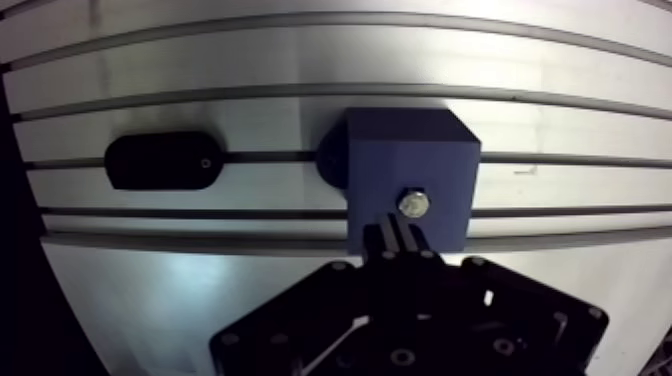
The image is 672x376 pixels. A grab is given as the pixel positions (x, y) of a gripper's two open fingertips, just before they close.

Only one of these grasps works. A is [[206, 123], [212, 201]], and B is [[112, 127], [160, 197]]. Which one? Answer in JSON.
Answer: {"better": "B", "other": "off_balance"}

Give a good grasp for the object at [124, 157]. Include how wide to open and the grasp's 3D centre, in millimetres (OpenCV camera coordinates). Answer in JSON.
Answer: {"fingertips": [[130, 123], [152, 194]], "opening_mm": 63, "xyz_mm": [-145, -25, 284]}

